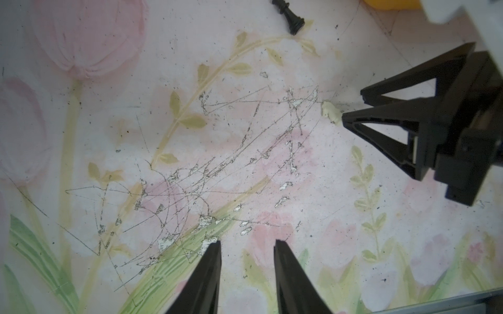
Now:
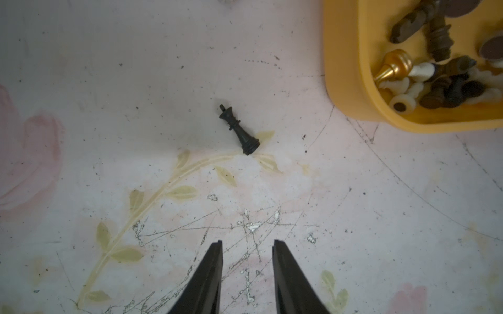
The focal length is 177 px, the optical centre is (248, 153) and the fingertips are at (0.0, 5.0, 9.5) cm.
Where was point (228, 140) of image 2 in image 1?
[277, 25]
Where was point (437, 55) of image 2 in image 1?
out of view
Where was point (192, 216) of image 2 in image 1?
[247, 90]
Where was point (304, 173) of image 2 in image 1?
[337, 58]
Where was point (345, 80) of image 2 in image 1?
out of view
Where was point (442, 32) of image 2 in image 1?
out of view
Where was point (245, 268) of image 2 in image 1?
[289, 139]
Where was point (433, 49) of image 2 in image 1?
out of view
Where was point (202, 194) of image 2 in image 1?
[255, 71]
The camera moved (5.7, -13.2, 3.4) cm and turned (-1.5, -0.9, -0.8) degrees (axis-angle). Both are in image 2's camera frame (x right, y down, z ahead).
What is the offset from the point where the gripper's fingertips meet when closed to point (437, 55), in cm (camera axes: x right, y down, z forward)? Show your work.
Same point in image 1: out of view, so can't triangulate
Estimated depth ≈ 16.6 cm
Right of the camera ≈ 17.9 cm
Down from the camera ≈ -8.7 cm
From the fingertips = (right, down, depth) - fingertips = (17.9, -8.7, 16.6) - (0.0, 5.0, 9.5) = (17.9, -13.7, 7.1) cm
Between the fingers? no
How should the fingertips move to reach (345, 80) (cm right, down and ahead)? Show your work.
Same point in image 1: out of view, so can't triangulate
Estimated depth ≈ 12.9 cm
Right of the camera ≈ 7.1 cm
Down from the camera ≈ -5.0 cm
From the fingertips = (right, down, depth) - fingertips = (7.1, -5.0, 12.9) - (0.0, 5.0, 9.5) = (7.1, -10.0, 3.4) cm
Between the fingers? no
